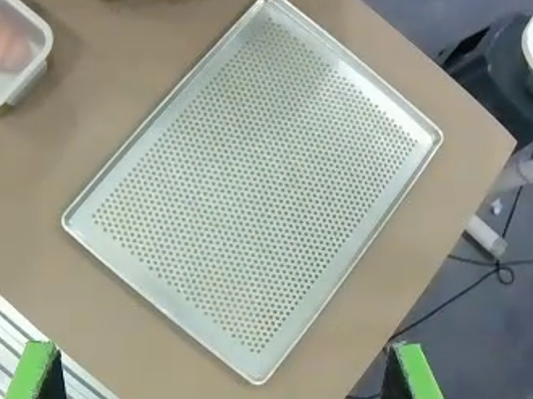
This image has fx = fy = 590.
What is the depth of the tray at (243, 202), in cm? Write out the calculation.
Actual size ≈ 40.8 cm
Edge pixels: (156, 308), (362, 63)
Apparent size = √((362 - 156)² + (308 - 63)²) = 320 px
Distance from the camera = focal length · actual size / apparent size = 590 · 40.8 / 320 = 75.2 cm
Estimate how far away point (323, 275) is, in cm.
69.9
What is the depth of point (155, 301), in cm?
67.1
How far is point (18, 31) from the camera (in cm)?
69.4
